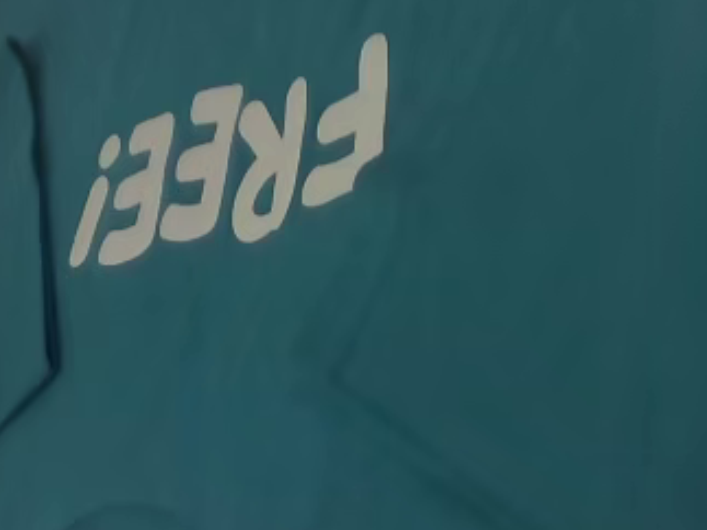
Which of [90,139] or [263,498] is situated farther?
[90,139]

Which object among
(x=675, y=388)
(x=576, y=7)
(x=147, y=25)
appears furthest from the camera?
(x=147, y=25)

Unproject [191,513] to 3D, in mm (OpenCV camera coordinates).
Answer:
(-46, 70, 376)

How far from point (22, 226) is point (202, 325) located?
0.161 m

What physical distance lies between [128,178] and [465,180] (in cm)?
18.4

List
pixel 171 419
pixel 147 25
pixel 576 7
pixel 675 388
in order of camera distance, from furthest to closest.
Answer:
1. pixel 147 25
2. pixel 171 419
3. pixel 576 7
4. pixel 675 388

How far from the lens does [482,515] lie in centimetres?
28.9

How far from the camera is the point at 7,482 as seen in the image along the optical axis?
472 mm

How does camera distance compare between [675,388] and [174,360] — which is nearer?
[675,388]

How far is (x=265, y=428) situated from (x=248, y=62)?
13.3cm

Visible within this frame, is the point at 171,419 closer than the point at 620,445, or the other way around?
the point at 620,445

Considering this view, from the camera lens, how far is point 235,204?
41.0 cm

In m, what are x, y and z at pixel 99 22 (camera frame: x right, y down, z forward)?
(-0.105, -0.100, 0.547)

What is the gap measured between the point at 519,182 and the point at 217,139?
149 mm

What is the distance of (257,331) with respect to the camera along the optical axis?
0.377 meters

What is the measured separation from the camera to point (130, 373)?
0.429m

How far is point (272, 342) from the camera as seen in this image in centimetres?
36.9

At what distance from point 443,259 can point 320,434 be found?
57 millimetres

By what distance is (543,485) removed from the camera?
27.8 centimetres

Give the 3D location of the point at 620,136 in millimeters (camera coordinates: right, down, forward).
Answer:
(58, -28, 290)

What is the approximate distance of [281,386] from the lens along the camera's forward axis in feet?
1.180

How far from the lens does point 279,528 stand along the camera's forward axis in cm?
34.2

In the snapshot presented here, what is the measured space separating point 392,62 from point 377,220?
48 mm
